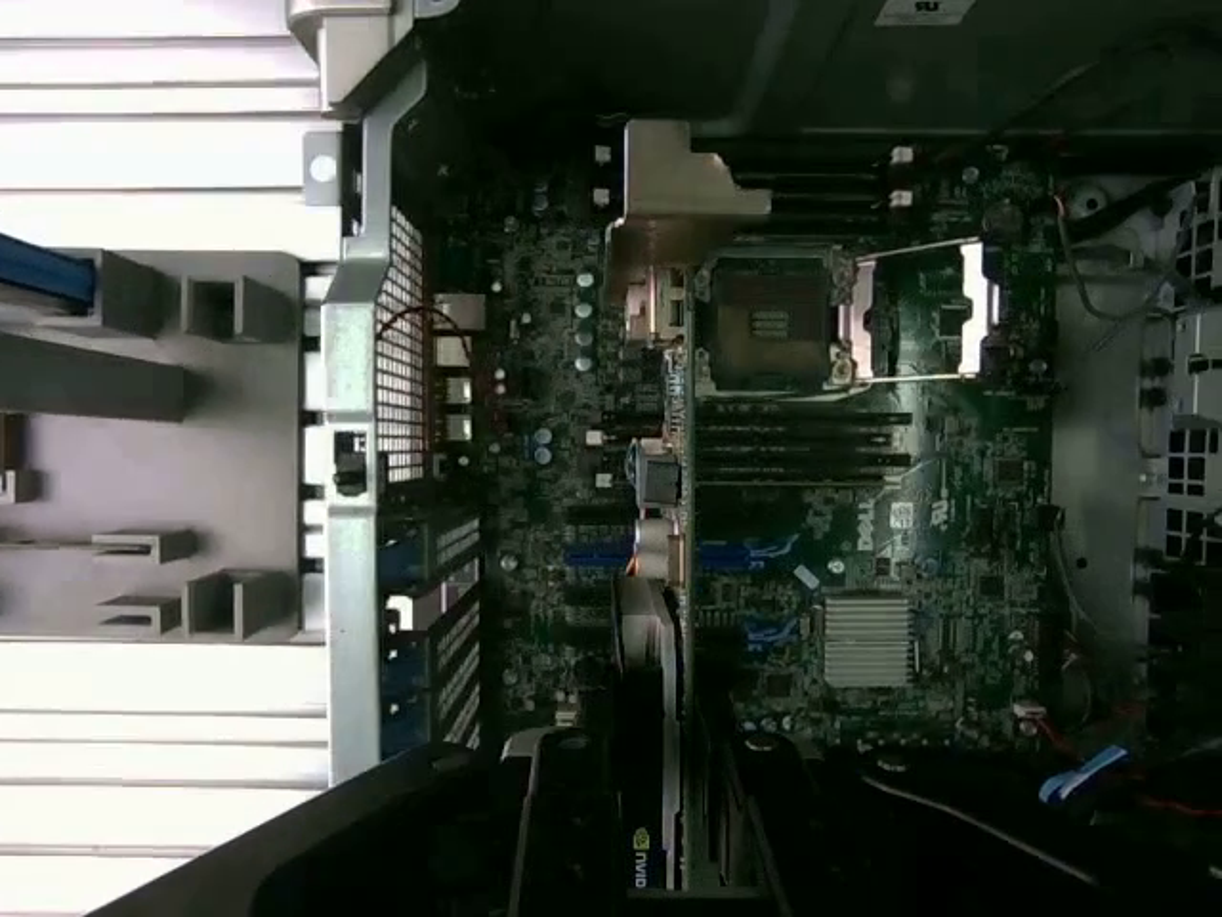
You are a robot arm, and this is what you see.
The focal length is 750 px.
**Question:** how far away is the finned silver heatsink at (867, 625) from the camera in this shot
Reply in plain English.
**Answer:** The camera is separated from the finned silver heatsink at (867, 625) by 14.7 inches.

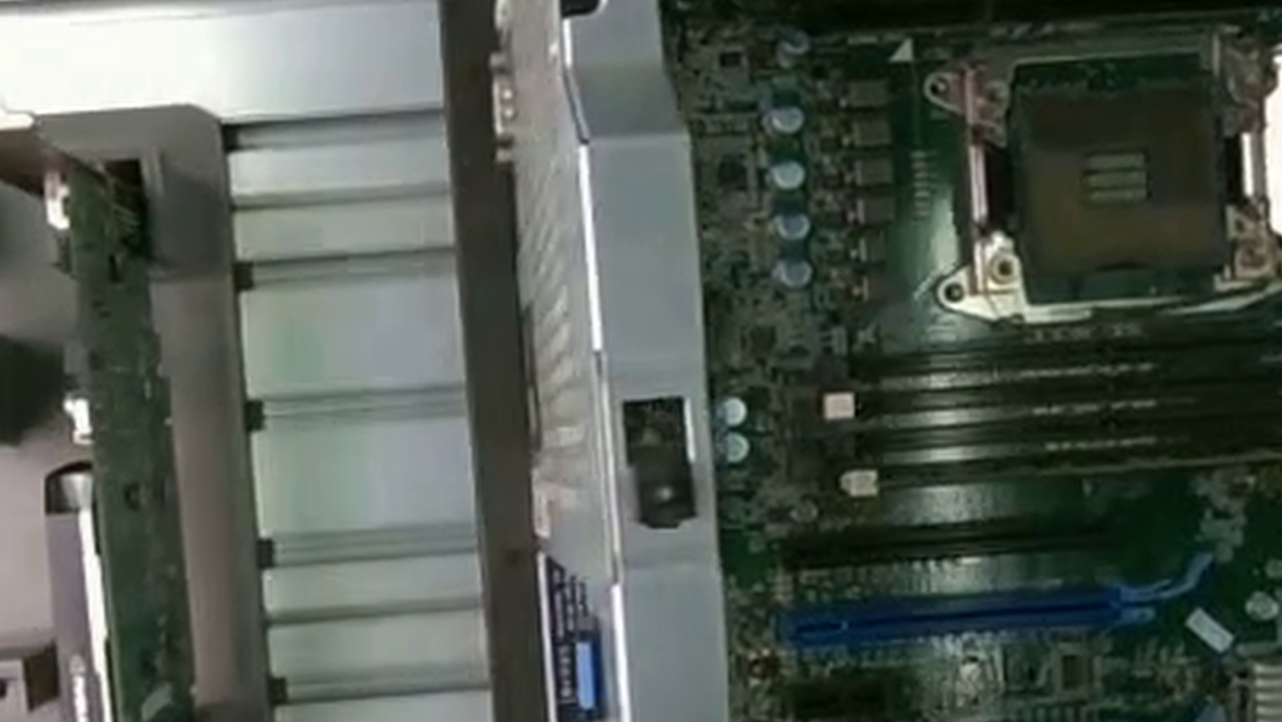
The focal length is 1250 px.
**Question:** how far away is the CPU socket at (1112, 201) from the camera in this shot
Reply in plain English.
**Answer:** The camera is separated from the CPU socket at (1112, 201) by 13.4 inches.

